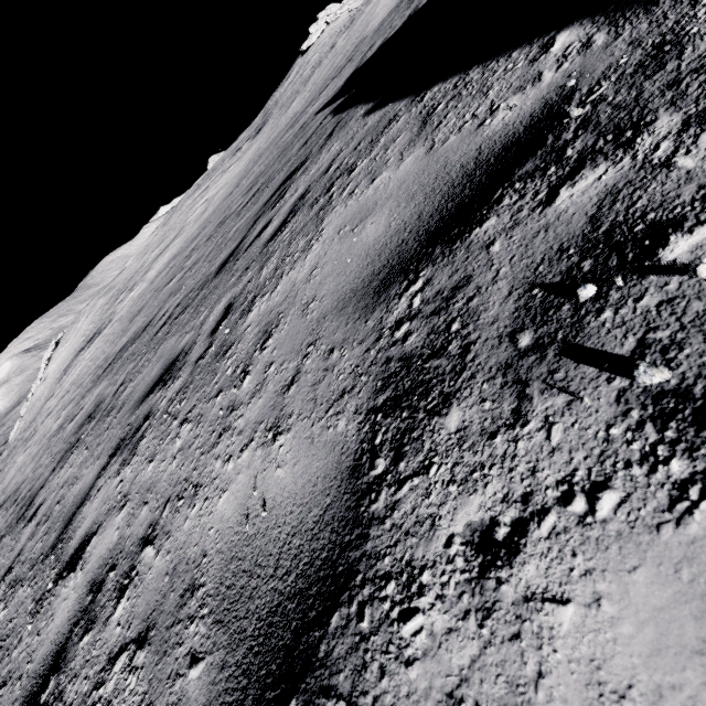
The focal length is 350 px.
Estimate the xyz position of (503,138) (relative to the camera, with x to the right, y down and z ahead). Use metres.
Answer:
(0.66, -0.95, 1.56)

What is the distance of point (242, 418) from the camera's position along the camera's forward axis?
1.99 m

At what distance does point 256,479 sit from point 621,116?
1879 mm

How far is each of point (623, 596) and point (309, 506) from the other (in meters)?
0.88

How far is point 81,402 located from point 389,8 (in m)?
17.0

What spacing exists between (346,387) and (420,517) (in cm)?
63

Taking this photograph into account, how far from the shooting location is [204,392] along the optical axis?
2.74m

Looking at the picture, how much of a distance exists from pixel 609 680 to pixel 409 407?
0.70 m

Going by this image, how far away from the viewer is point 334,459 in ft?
4.10

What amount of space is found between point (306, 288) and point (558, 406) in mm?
1808

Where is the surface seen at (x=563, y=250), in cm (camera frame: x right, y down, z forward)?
(60, -29, 101)

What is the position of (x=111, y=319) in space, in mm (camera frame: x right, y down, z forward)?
(-13923, -1943, 20391)

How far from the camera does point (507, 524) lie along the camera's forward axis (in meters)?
0.75

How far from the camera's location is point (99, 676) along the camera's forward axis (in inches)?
64.2

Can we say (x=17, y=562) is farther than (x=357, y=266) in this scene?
Yes

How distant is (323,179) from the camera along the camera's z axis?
395cm

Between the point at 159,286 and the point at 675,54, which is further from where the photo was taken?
the point at 159,286

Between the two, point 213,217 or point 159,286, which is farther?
point 213,217

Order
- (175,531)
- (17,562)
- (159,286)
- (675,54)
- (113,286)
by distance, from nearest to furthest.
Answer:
(675,54) < (175,531) < (17,562) < (159,286) < (113,286)

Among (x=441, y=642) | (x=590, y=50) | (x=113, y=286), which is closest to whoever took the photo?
(x=441, y=642)

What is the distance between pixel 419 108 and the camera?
2.75 meters

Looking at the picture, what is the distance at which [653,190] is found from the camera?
91 cm

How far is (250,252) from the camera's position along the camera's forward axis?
183 inches
